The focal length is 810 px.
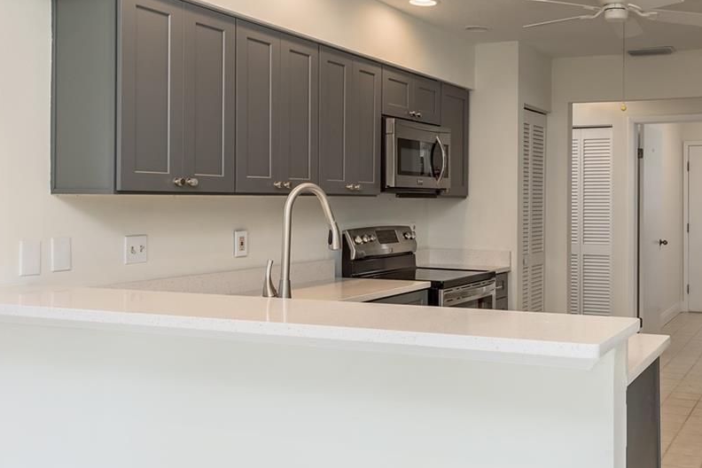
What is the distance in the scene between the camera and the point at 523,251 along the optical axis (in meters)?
5.41

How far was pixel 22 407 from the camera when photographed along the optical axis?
278 cm

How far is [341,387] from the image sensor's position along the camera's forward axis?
2181mm

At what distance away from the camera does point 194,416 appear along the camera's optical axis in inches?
95.7

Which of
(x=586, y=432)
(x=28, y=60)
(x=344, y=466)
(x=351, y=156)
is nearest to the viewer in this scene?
(x=586, y=432)

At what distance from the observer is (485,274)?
5050 millimetres

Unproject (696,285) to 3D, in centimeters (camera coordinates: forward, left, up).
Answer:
(891, -397, -61)

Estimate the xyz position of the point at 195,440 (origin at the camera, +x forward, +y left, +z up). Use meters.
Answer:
(2.43, 0.43, -0.58)

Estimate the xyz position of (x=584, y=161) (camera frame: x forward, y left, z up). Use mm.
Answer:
(7511, -2231, 689)

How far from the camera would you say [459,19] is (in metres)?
4.73

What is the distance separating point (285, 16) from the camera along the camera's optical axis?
3.71 m

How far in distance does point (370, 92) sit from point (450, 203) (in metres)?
1.41

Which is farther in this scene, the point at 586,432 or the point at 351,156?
the point at 351,156

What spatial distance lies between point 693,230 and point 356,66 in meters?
6.20

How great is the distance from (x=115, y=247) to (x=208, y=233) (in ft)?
1.98

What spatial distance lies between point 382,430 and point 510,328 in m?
0.54

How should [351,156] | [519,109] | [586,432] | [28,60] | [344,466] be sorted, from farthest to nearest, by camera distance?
[519,109] > [351,156] > [28,60] > [344,466] > [586,432]

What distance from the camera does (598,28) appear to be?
15.8 feet

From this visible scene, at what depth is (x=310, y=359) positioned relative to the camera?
7.30ft

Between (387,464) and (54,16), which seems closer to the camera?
(387,464)

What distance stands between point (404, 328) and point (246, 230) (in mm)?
2375

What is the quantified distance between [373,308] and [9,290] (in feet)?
4.29

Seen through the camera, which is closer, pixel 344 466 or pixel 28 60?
pixel 344 466
